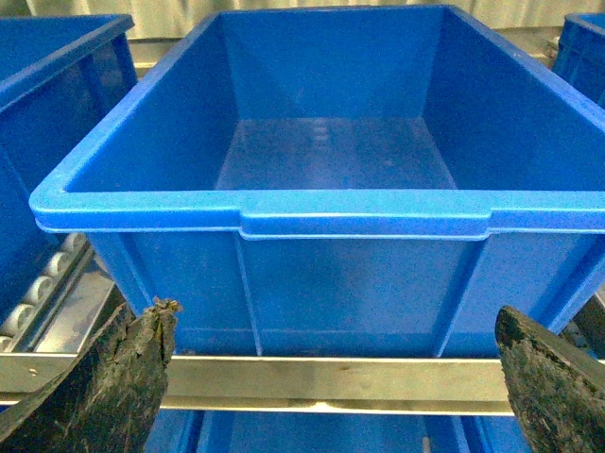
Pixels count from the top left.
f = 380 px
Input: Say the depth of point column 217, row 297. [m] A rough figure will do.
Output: approximately 0.24 metres
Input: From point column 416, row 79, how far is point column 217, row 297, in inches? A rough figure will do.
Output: approximately 20 inches
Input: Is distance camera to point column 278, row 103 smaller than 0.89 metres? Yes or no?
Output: yes
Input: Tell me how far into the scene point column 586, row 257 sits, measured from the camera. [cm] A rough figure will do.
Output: approximately 21 centimetres
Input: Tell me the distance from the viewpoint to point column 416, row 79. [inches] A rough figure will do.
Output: approximately 23 inches
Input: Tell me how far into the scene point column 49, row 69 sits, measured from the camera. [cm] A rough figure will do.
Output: approximately 38 centimetres
